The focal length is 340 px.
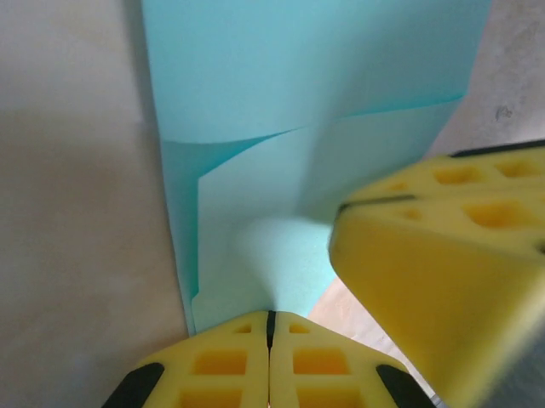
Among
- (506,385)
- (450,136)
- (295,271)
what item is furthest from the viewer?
(450,136)

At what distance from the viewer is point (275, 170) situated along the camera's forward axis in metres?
0.07

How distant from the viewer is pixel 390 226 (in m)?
0.06

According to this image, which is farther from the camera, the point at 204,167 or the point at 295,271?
the point at 295,271

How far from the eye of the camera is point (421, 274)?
60 millimetres

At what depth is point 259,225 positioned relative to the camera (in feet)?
0.26

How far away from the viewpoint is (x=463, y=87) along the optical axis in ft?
0.35

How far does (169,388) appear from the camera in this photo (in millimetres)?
56

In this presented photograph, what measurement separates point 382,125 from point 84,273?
79mm

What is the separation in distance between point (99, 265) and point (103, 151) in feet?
0.07

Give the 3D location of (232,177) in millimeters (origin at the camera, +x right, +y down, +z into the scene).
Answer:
(-7, -6, 69)

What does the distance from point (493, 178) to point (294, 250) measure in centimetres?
4.9

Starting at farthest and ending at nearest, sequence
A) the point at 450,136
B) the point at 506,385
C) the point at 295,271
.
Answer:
the point at 450,136 > the point at 295,271 > the point at 506,385

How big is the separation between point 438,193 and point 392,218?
0.01 metres

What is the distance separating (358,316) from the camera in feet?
0.42

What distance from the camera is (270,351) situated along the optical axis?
69 millimetres

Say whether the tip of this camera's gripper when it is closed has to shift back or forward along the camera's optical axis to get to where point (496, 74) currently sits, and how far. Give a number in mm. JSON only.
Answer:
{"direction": "forward", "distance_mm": 21}

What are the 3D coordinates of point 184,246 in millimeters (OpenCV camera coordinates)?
(-17, 8, 69)

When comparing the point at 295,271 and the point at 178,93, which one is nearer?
the point at 178,93

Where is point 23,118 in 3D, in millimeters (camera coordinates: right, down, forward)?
(-34, -12, 46)

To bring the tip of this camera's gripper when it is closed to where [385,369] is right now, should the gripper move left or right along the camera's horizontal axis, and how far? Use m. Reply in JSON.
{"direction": "right", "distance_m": 0.021}

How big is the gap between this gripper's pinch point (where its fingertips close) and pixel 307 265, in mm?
21

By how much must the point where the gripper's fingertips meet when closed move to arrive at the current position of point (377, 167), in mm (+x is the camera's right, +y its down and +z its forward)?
(31, -46, 3)

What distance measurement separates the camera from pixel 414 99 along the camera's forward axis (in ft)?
0.31

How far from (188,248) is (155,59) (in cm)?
3.6

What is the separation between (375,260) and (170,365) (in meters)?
0.04
